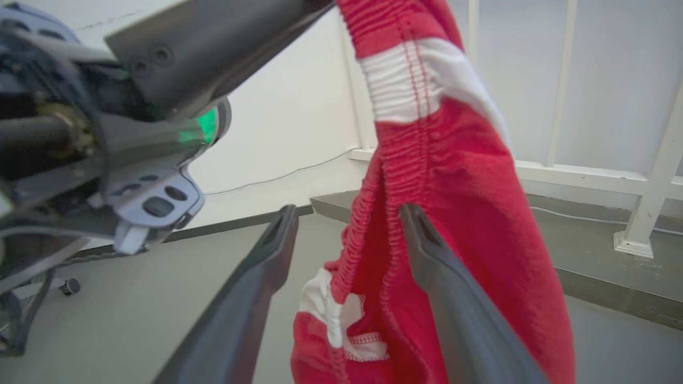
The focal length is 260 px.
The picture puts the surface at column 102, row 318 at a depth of 783 mm.
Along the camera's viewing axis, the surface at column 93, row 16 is 737 mm out.
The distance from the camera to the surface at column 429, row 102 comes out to 96 mm.
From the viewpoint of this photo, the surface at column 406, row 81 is 92 mm away.
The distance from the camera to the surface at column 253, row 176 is 1025 mm.
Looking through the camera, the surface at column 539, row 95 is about 769 mm away.
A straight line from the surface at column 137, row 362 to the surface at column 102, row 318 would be 288 mm long.
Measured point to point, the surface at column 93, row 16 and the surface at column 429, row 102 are 1121 mm apart.
